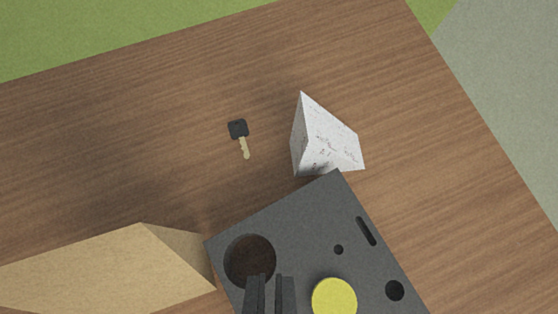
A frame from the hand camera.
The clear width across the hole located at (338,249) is 0.9 cm.
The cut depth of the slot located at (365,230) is 1.2 cm.
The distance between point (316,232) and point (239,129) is 14.5 cm.
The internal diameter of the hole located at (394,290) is 1.6 cm.
